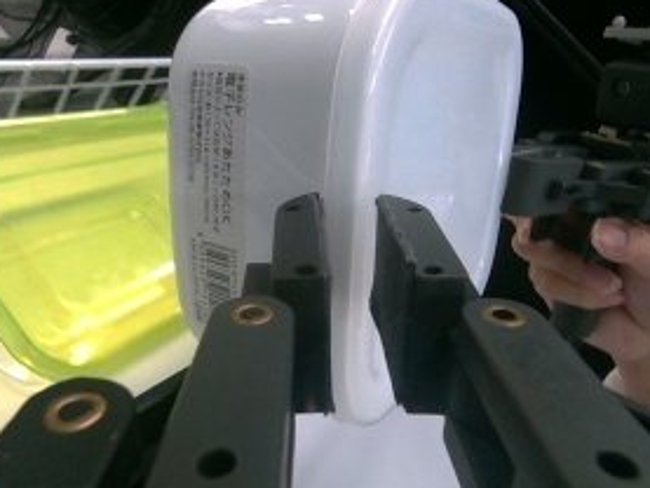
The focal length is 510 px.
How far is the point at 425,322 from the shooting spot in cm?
8.0

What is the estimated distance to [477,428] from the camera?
0.073 meters

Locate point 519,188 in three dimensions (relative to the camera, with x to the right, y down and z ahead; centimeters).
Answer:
(7.5, -2.1, 19.8)

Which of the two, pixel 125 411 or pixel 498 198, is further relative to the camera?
pixel 498 198

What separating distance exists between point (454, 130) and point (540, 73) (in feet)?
3.470

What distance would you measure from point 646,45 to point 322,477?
41.8 centimetres

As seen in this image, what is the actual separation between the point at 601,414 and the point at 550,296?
25.7cm

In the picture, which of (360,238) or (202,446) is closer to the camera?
(202,446)

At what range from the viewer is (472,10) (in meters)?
0.161

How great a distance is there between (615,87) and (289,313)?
253 millimetres

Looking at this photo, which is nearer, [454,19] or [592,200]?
[454,19]

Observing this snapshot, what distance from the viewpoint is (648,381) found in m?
0.304

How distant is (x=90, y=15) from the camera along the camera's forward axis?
1.534m

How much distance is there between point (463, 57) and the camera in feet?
0.546

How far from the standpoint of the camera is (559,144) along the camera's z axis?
264 mm

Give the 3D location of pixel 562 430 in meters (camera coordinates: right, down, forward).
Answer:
(0.023, 0.018, 0.050)

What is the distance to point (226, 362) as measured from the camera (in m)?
0.065
